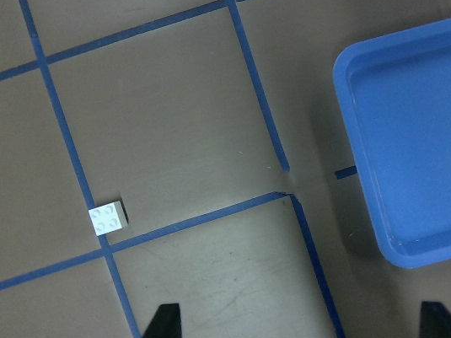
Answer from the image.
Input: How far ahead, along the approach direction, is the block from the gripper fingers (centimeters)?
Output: About 31.4 cm along the axis.
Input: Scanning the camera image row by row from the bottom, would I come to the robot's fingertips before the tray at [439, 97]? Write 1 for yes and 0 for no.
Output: 1.
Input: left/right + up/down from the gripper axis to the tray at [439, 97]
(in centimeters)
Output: Adjust 18.9 cm to the right and 10.8 cm up.
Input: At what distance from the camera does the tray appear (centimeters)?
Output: It's about 47.0 cm away.
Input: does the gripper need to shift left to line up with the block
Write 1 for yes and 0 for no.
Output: 1
